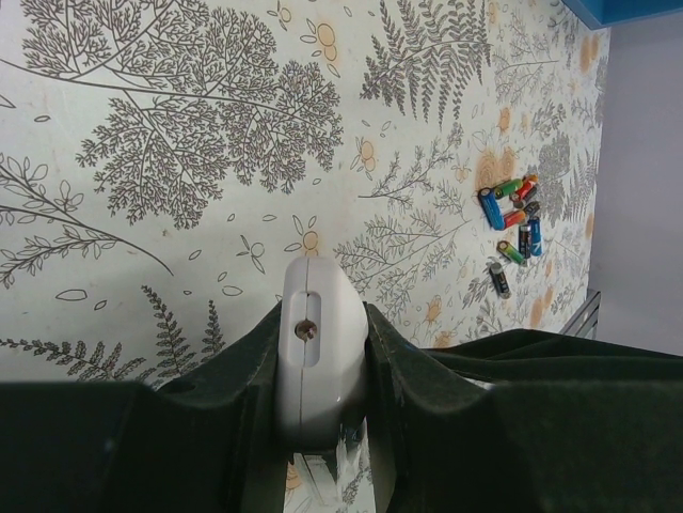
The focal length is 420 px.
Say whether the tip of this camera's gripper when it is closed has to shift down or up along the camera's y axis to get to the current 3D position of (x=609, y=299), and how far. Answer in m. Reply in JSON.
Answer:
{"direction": "down", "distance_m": 0.047}

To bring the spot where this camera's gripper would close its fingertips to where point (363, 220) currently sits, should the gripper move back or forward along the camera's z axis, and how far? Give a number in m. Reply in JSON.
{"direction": "forward", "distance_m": 0.082}

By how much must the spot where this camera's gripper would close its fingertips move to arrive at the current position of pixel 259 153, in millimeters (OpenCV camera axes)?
(-29, -63, 27)

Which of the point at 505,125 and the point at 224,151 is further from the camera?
the point at 505,125

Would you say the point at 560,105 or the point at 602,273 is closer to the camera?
the point at 560,105

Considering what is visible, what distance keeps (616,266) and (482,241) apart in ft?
1.501

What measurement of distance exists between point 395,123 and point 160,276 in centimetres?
15.7

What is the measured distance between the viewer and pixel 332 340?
9.5cm

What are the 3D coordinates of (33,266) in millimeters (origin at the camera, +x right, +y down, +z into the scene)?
(-89, 2, 124)

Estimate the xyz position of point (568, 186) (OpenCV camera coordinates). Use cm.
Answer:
(28.4, -8.9, 50.2)

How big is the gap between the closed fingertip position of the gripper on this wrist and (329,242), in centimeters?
7.0

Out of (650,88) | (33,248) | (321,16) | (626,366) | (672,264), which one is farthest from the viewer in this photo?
(672,264)

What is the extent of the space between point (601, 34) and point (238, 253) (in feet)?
1.888

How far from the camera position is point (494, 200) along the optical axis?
12.97 inches

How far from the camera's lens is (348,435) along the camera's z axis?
100 mm

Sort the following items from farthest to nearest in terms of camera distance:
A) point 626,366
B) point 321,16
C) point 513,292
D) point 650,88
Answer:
point 650,88, point 513,292, point 321,16, point 626,366

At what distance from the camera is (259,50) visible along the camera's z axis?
0.169 metres

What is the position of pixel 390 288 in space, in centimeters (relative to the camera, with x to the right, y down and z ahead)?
(3.5, 1.7, 25.8)

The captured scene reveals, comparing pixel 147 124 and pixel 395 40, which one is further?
pixel 395 40

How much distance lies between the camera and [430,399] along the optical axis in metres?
0.066

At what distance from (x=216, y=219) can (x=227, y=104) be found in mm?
45

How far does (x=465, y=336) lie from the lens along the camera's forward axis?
34.9 centimetres

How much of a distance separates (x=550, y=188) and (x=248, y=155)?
1.285ft

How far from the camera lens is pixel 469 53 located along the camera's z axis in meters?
0.289

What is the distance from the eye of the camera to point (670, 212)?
59.2 cm

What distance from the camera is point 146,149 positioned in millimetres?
142

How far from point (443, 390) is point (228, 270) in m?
0.120
